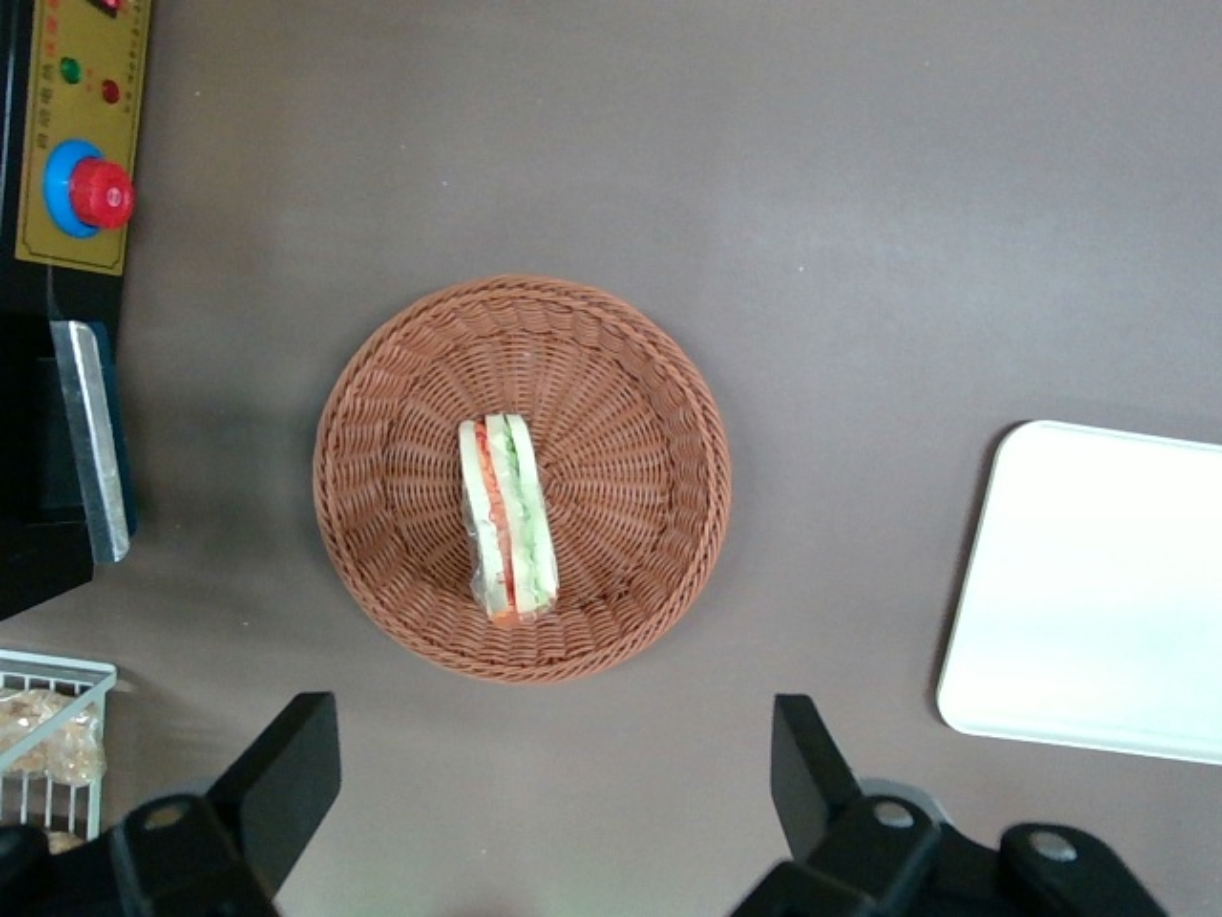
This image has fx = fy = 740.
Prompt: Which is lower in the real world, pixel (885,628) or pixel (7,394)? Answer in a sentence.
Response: Pixel (885,628) is lower.

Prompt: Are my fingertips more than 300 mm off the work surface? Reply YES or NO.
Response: YES

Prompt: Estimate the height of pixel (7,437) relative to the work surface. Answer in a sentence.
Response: Its height is 115 mm.

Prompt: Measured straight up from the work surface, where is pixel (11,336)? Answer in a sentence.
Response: Its height is 115 mm.

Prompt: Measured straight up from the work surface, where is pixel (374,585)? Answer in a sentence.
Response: It's 39 mm up.

